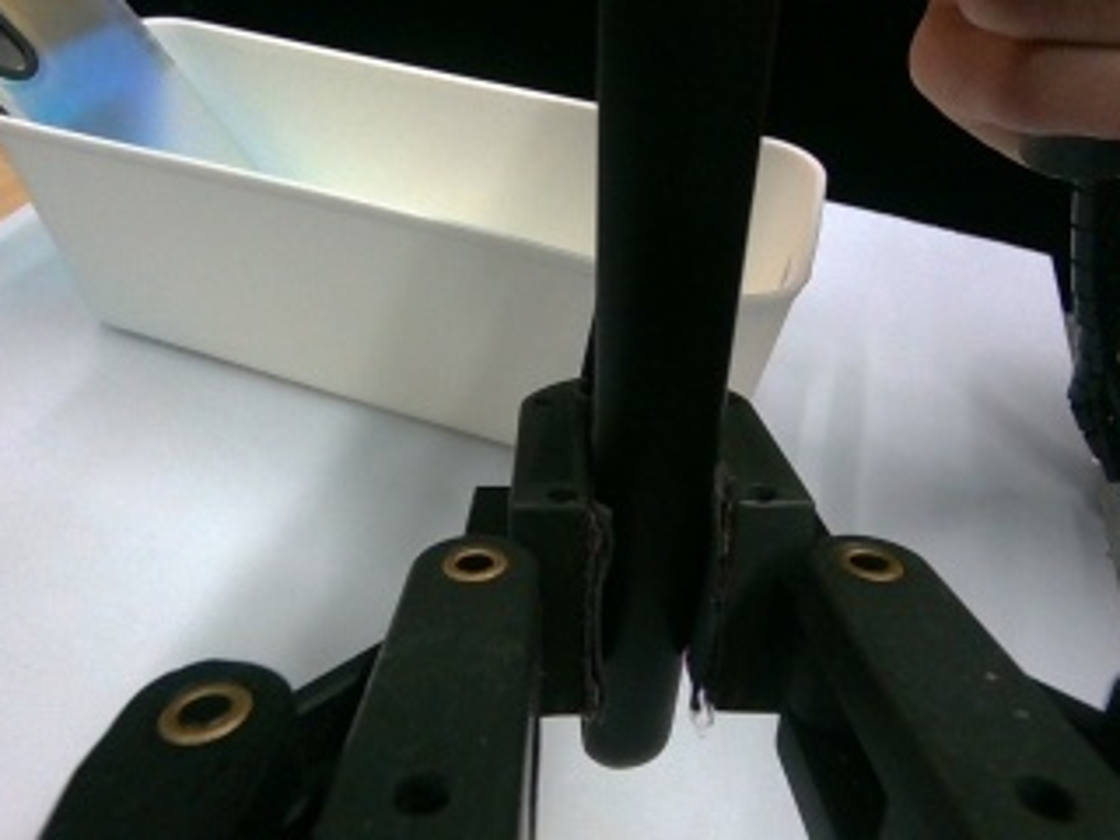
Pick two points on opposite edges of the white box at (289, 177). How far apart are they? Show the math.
Actual span ≈ 12.6 cm
Edges: (252, 364), (316, 49)
Span in pixels = sqrt((316 - 252)^2 + (364 - 49)^2) = 321 px
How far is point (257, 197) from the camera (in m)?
0.229
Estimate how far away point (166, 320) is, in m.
0.289
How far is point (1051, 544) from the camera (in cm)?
27.0
